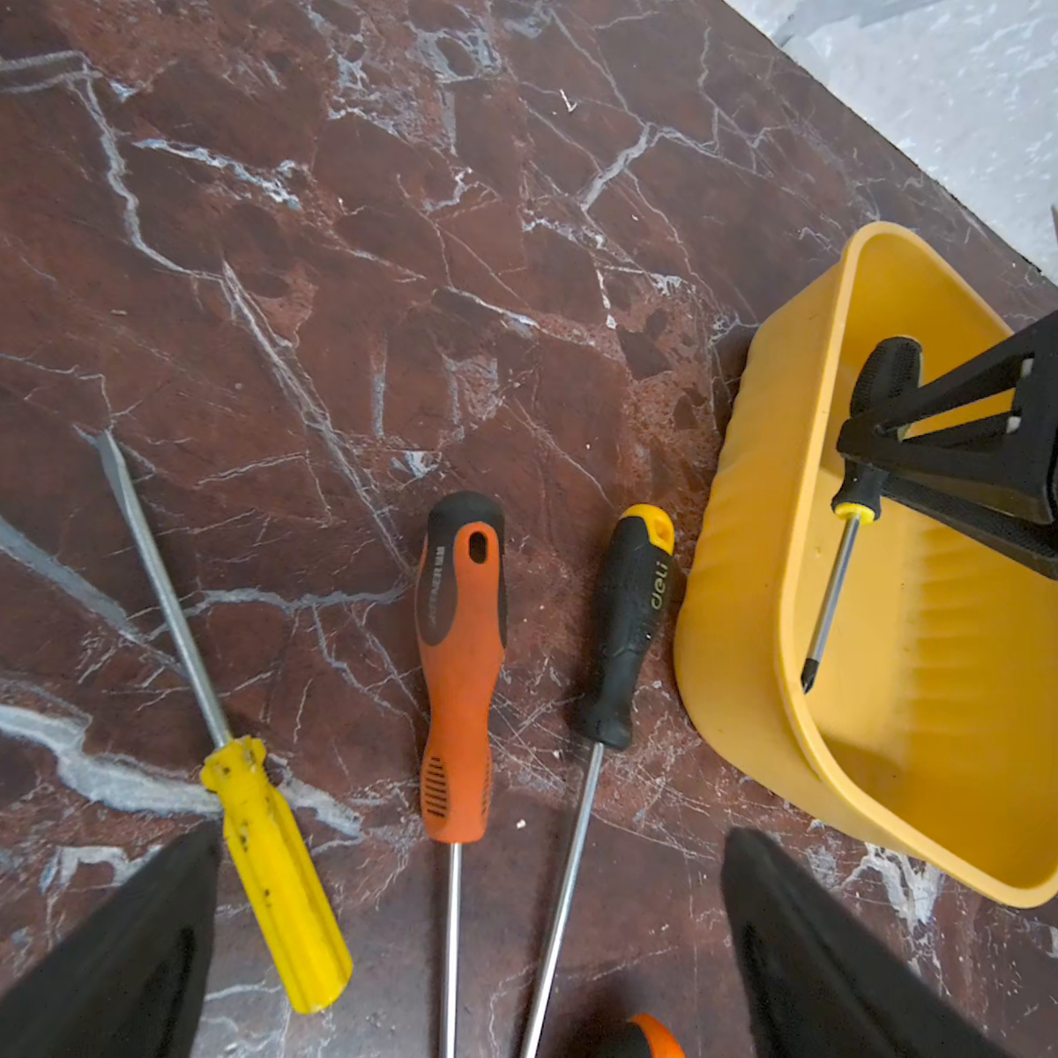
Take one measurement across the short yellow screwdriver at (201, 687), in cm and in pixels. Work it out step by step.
Physical size ≈ 15.9 cm
Edge pixels: (100, 438), (330, 1003)
Size in the image = √((330 − 100)² + (1003 − 438)²) = 610 px
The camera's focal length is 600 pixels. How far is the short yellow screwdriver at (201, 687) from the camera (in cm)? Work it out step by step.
Depth = focal length × physical size ÷ size in the image = 600 × 15.9 ÷ 610 = 15.6 cm
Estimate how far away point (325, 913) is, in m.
0.162
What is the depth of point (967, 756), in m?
0.258
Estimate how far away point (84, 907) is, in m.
0.152
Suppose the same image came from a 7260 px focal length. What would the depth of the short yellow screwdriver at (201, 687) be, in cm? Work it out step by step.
Depth = focal length × physical size ÷ size in the image = 7260 × 15.9 ÷ 610 = 189.2 cm
